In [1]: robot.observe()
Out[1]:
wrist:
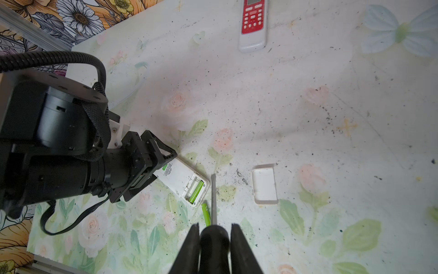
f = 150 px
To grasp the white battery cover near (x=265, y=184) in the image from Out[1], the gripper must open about 3.6 centimeters.
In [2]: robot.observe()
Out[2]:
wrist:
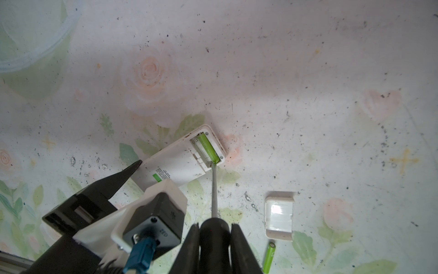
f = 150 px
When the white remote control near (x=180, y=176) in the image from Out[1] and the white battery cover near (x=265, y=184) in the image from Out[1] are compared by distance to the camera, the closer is the white battery cover.
